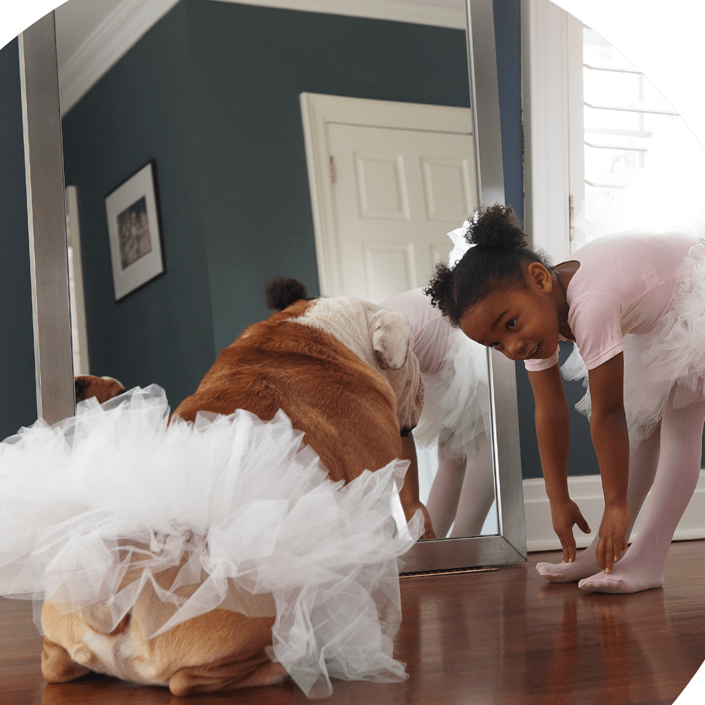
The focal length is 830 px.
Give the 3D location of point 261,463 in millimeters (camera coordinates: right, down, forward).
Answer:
(-124, 152, 1123)

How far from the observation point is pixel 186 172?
1657 mm

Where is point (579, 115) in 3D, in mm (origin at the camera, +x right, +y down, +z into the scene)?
(481, -502, 1827)

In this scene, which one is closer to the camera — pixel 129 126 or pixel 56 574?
pixel 56 574

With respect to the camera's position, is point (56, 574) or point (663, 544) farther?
point (663, 544)

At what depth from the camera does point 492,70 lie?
192cm

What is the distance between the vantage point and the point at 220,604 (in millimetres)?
1056

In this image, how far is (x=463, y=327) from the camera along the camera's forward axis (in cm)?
169

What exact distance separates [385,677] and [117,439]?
0.51 metres

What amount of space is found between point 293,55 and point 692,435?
43.5 inches

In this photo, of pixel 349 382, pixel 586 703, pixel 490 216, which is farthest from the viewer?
pixel 490 216

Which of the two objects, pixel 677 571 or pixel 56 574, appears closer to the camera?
pixel 56 574

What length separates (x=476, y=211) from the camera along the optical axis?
1.83m

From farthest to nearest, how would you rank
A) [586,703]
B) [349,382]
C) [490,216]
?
[490,216]
[349,382]
[586,703]

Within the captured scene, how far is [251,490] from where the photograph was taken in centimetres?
110

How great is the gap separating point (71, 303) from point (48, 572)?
2.59ft

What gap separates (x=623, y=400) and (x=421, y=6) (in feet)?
3.09

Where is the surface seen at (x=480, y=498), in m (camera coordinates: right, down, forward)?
(0.30, 0.34, 1.92)

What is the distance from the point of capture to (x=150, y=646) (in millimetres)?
1070

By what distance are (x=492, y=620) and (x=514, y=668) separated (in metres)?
0.31

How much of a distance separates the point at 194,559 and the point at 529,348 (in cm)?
82

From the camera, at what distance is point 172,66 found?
5.46 feet

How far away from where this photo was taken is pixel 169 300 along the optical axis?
63.9 inches
